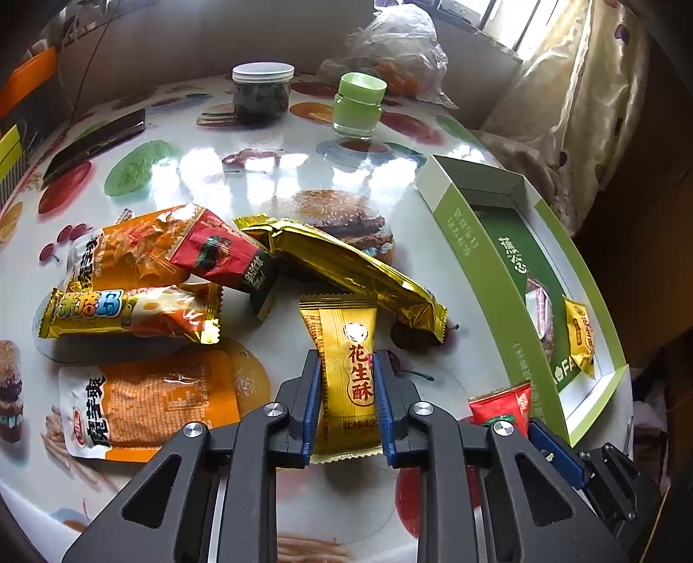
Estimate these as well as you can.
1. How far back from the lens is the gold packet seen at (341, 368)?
11.2 cm.
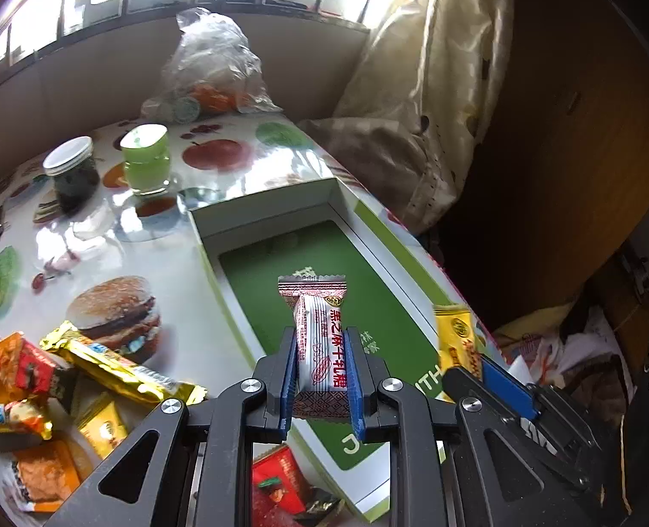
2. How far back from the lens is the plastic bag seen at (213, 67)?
28.7 cm.
